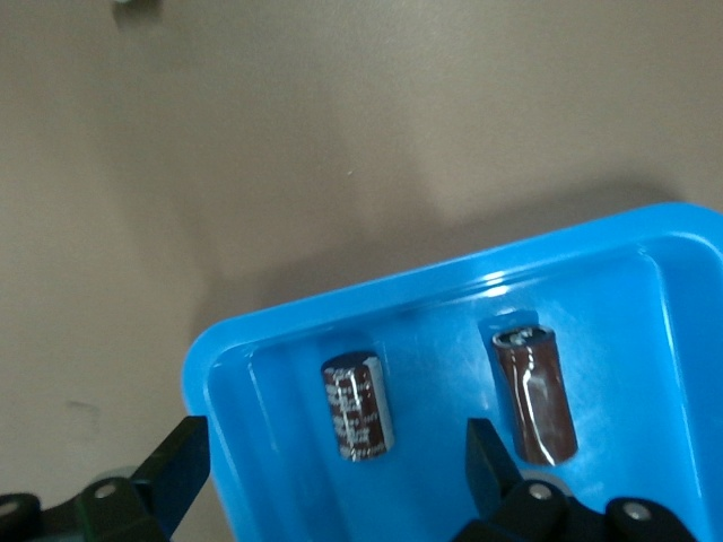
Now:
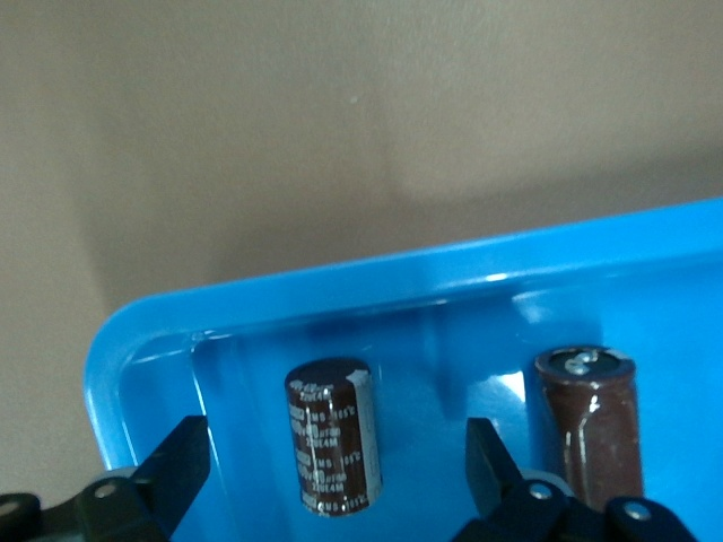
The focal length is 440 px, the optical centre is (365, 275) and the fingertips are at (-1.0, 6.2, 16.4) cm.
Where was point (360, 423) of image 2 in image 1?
[375, 393]
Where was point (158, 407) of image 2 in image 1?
[231, 397]
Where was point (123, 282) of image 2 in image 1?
[204, 315]
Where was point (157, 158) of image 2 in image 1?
[216, 224]
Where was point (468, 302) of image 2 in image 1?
[442, 303]
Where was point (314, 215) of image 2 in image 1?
[329, 252]
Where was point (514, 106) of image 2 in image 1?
[458, 168]
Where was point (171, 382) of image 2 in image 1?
[237, 379]
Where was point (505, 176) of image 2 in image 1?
[458, 215]
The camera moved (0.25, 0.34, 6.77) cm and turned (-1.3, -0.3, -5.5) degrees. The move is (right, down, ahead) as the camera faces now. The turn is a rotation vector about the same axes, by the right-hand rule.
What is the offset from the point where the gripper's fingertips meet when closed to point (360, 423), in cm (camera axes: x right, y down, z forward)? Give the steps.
Same point in image 1: (375, 393)
Lens distortion: small
Corrected for the turn = (375, 393) rotated by (1.3, 0.3, 5.5) degrees = (366, 383)
Shift in y = 383 - 423 = -40 px
Pixels from centre = 383 - 275 = 108 px
Depth = (focal length * move down - pixels from centre * move ahead) / shift = (440 * 0.34 - 108 * 6.77) / (-40) = (149.6 - 731.16) / (-40) = -581.56 / (-40) = 14.5 cm
Right of the camera = (x - centre x) * depth / focal length = (360 - 365) * 14.5 / 440 = -0.2 cm
Down from the camera = (y - centre y) * depth / focal length = (423 - 275) * 14.5 / 440 = 4.9 cm
Offset = (right, down, depth) - fingertips = (-0.2, 4.9, 14.5) - (-1.0, 6.2, 16.4) = (0.8, -1.3, -1.9) cm
Between the fingers? maybe
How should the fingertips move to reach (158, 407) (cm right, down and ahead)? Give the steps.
Same point in image 1: (231, 397)
Lens distortion: small
Corrected for the turn = (231, 397) rotated by (1.3, 0.3, 5.5) degrees = (224, 373)
Shift in x = 224 - 158 = 66 px
Pixels from centre = 224 - 365 = -141 px
Depth = (focal length * move right - pixels from centre * move ahead) / shift = (440 * 0.25 - (-141) * 6.77) / 66 = (110 - (-954.57)) / 66 = 1064.57 / 66 = 16.1 cm
Right of the camera = (x - centre x) * depth / focal length = (158 - 365) * 16.1 / 440 = -7.6 cm
Down from the camera = (y - centre y) * depth / focal length = (407 - 275) * 16.1 / 440 = 4.8 cm
Offset = (right, down, depth) - fingertips = (-7.6, 4.8, 16.1) - (-1.0, 6.2, 16.4) = (-6.6, -1.4, -0.3) cm
Between the fingers? no
